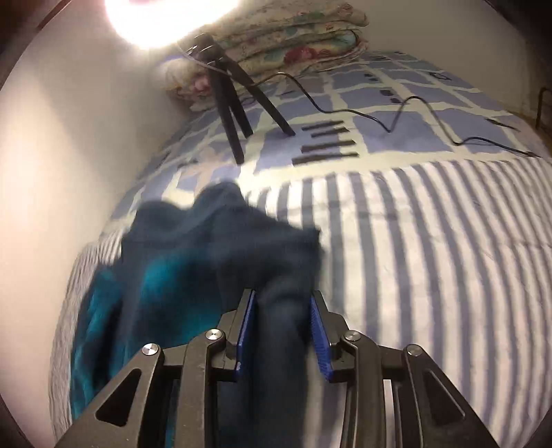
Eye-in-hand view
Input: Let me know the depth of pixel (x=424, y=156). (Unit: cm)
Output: 17.2
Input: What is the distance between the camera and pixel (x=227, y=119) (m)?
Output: 0.261
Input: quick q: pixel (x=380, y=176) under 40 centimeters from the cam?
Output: yes
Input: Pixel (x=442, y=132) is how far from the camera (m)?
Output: 0.189
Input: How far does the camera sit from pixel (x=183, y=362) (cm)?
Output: 6.3
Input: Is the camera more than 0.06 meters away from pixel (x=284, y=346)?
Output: yes
